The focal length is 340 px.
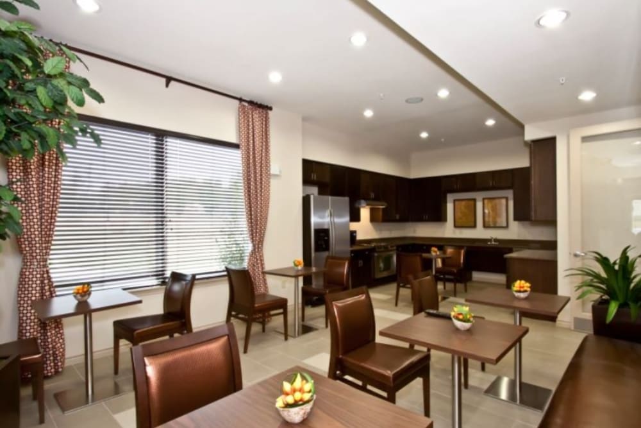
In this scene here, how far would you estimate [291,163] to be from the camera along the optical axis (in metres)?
5.26

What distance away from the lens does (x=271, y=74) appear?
3.85m

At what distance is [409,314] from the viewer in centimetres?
498

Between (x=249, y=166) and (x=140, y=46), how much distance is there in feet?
5.99

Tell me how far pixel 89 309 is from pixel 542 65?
4.27m

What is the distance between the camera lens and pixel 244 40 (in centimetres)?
314

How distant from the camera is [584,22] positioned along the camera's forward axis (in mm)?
2451

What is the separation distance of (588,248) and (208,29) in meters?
5.04

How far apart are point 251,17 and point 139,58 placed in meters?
1.49

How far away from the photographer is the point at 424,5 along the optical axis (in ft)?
7.22

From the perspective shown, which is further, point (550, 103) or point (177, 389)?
point (550, 103)

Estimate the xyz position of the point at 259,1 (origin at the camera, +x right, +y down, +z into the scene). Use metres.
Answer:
(-0.46, -1.61, 2.60)

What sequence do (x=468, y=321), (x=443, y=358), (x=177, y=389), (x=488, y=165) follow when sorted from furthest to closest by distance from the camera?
1. (x=488, y=165)
2. (x=443, y=358)
3. (x=468, y=321)
4. (x=177, y=389)

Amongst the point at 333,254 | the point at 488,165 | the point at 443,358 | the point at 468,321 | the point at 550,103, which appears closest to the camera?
the point at 468,321

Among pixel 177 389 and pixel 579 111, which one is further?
pixel 579 111

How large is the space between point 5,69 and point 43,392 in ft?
6.88

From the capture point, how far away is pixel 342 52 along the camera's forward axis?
3340 mm

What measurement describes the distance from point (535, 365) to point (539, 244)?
432 centimetres

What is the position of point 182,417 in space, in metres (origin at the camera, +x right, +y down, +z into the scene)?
(-0.50, 0.73, 1.23)

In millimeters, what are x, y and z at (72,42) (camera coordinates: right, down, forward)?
(-2322, -1600, 3207)

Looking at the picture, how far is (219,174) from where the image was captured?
452 centimetres

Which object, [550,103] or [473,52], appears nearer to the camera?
[473,52]

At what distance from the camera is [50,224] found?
3.08 meters
